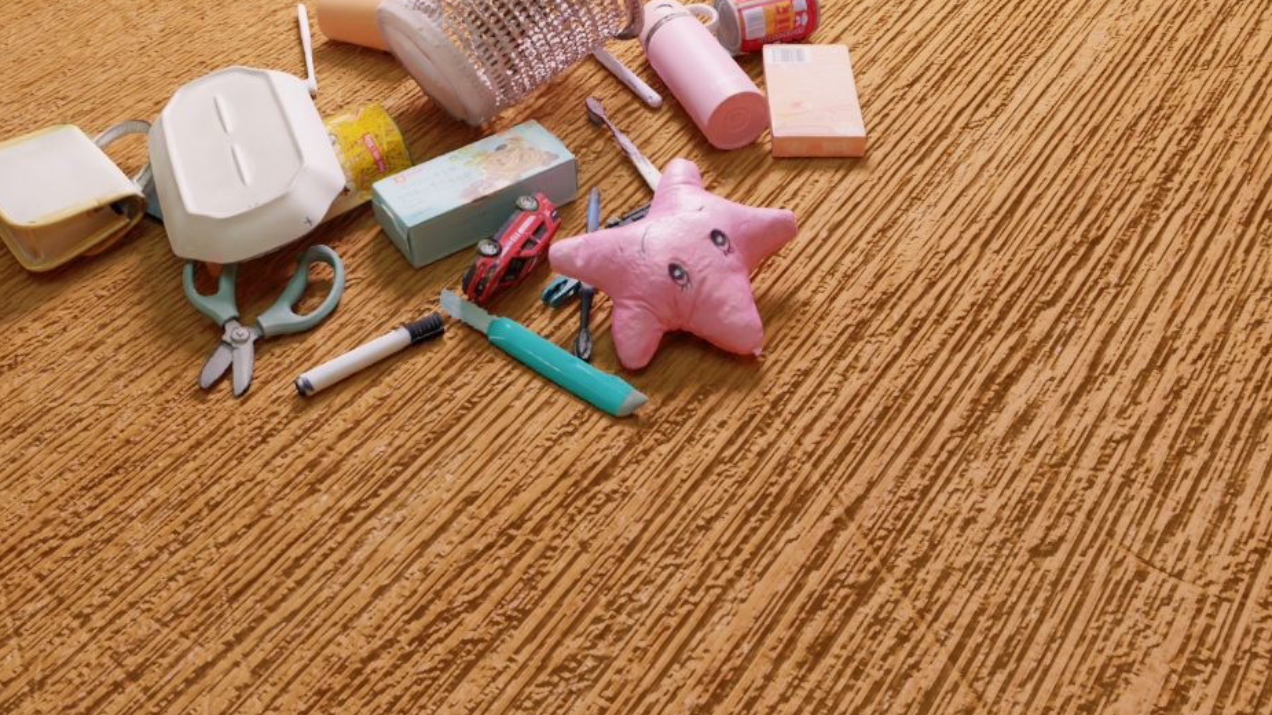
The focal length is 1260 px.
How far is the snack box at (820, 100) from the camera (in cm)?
121.2
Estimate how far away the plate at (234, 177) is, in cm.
112.7
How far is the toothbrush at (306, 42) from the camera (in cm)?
137.1
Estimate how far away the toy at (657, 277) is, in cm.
100.8
